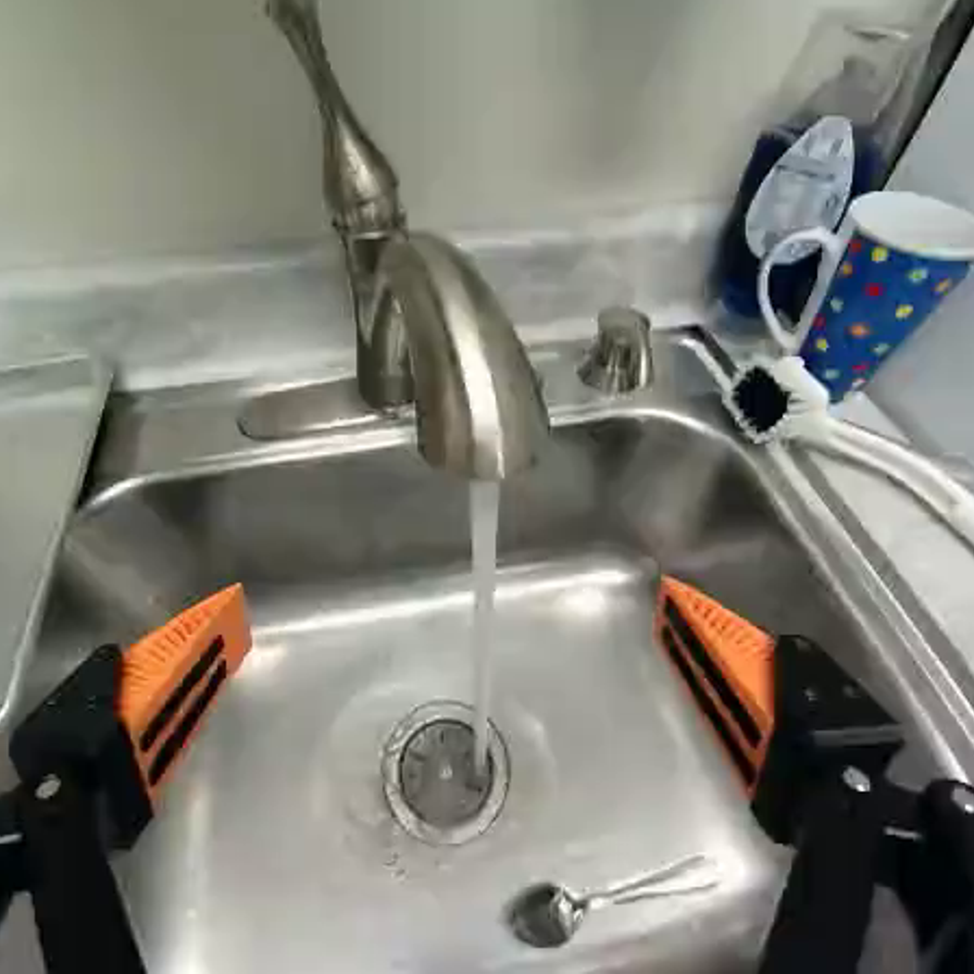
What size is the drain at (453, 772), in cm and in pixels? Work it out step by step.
True size: about 11.1 cm
Endpoints: (383, 772), (507, 772)
Size in the image = 507 - 383 = 124 px
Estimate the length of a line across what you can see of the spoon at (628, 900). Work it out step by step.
True size: about 16.5 cm
Endpoints: (510, 922), (713, 885)
Size in the image = sqrt((713 - 510)^2 + (922 - 885)^2) = 206 px
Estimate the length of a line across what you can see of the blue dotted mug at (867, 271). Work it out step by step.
True size: about 9.4 cm
Endpoints: (822, 228), (920, 321)
Size in the image = sqrt((920 - 822)^2 + (321 - 228)^2) = 135 px
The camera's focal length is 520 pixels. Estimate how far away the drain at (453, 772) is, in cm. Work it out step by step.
Depth = focal length * true size / size in the image = 520 * 11.1 / 124 = 46.5 cm
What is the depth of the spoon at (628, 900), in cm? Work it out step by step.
Depth = focal length * true size / size in the image = 520 * 16.5 / 206 = 41.7 cm
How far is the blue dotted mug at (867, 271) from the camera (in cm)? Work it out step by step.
Depth = focal length * true size / size in the image = 520 * 9.4 / 135 = 36.2 cm
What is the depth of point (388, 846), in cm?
43.2
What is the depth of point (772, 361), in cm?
39.1
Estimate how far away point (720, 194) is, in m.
0.464
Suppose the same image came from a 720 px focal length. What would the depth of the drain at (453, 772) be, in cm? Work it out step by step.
Depth = focal length * true size / size in the image = 720 * 11.1 / 124 = 64.5 cm
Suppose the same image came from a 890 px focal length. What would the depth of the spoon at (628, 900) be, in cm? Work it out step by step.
Depth = focal length * true size / size in the image = 890 * 16.5 / 206 = 71.3 cm
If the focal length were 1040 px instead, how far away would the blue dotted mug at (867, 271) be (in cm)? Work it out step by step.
Depth = focal length * true size / size in the image = 1040 * 9.4 / 135 = 72.4 cm
